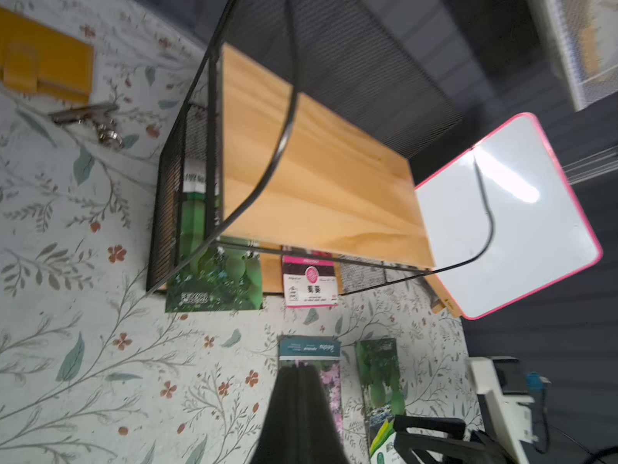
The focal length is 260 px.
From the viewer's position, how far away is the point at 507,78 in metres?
0.505

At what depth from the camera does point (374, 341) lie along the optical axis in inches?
18.52

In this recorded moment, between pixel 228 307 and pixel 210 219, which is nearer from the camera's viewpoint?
pixel 210 219

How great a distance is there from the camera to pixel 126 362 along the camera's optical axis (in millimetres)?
232

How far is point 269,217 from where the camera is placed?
179 millimetres

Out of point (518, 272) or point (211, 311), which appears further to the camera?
point (518, 272)

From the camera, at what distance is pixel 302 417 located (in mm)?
71

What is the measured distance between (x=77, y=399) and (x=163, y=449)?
0.086 meters

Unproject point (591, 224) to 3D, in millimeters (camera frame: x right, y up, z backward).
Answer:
(677, 17, -667)

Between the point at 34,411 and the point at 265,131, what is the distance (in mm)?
269

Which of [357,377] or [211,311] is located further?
[357,377]

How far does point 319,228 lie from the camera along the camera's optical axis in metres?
0.209

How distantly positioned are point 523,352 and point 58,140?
983mm

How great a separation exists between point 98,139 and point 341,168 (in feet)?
0.865

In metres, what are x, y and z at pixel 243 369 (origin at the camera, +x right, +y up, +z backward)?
(-0.078, -0.152, -0.303)

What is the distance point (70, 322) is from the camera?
214 millimetres

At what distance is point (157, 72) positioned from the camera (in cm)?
34.2

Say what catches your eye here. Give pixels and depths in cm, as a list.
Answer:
- yellow wallet (9, 53): 22.3 cm
